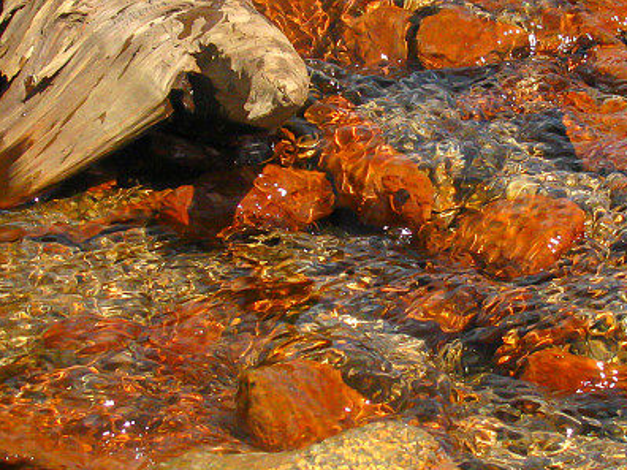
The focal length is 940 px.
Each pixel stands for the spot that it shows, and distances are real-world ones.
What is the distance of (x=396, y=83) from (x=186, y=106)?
1228mm

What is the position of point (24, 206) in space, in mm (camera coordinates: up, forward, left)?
(109, 3898, 1120)

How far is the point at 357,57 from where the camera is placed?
4.76 metres

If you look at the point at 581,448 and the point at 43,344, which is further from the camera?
the point at 43,344

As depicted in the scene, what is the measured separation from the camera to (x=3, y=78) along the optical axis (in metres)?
4.22

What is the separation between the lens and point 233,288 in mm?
3476

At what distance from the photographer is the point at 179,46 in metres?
3.74

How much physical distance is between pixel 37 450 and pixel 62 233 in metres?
1.19

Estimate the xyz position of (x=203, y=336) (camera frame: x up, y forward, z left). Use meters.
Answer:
(-0.34, 3.25, 0.36)

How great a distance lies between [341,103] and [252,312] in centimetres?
139

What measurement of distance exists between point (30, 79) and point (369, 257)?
1.59 meters

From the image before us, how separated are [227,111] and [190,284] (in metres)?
0.66

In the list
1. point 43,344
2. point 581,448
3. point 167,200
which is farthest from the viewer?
point 167,200

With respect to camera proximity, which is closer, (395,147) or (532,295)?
(532,295)

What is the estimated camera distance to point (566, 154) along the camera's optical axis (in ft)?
13.0

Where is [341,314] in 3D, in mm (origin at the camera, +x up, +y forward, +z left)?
(-280, 3342, -100)

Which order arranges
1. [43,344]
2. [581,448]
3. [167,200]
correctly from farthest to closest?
1. [167,200]
2. [43,344]
3. [581,448]

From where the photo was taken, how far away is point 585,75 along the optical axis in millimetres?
4502

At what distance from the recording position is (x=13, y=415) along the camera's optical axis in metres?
2.92

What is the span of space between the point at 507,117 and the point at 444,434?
1884 millimetres

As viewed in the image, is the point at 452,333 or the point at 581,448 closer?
the point at 581,448

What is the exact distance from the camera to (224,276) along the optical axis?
3.55 m

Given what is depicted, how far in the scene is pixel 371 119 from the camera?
167 inches
